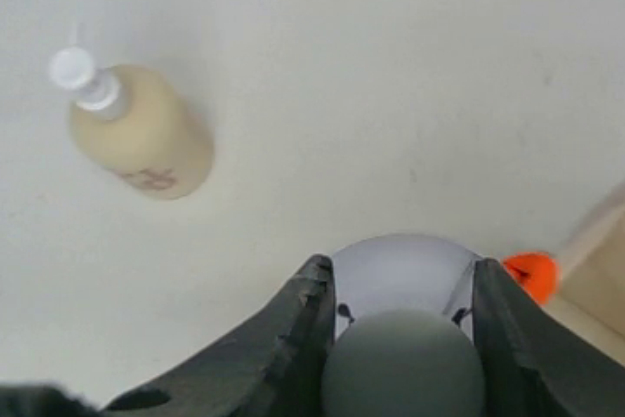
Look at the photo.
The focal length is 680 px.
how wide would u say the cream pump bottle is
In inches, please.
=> 2.9
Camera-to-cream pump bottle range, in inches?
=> 18.2
